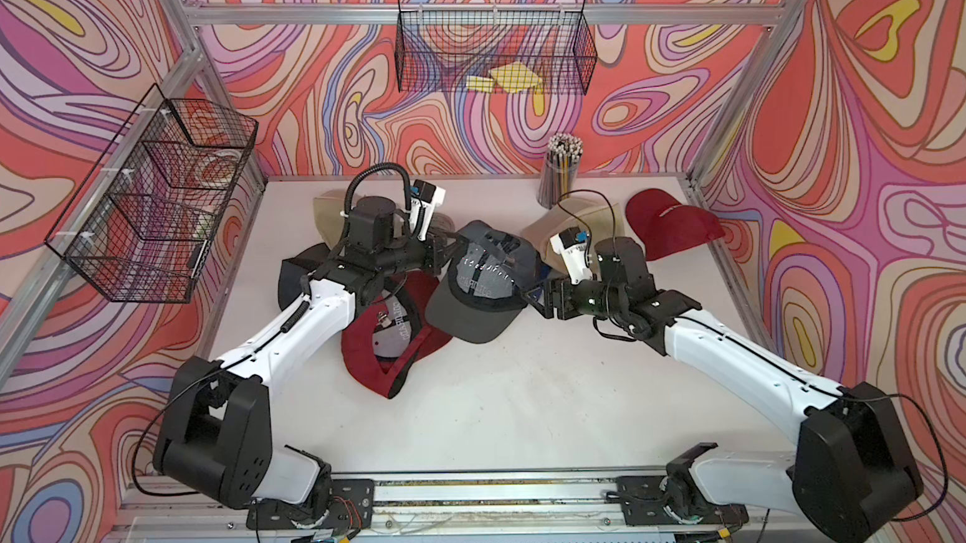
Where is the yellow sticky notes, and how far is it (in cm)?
(512, 76), 92.3 cm
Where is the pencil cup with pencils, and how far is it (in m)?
(561, 164), 1.046 m
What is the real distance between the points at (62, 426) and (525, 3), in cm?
104.8
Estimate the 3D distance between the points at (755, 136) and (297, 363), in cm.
107.1
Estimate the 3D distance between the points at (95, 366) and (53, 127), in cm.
36.7
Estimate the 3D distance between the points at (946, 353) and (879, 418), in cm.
34.0
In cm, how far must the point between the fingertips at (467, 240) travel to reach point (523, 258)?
11.0
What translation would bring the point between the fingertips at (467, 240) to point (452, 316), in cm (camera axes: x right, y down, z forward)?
-2.7, 15.1, 8.8
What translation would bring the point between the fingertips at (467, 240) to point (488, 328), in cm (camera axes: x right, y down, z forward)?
4.6, 18.1, 11.3
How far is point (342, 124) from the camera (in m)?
1.149
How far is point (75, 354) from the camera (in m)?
0.677
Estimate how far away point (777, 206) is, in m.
0.957
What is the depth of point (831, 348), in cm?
82.4
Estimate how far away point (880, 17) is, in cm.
72.0
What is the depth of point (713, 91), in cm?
107.4
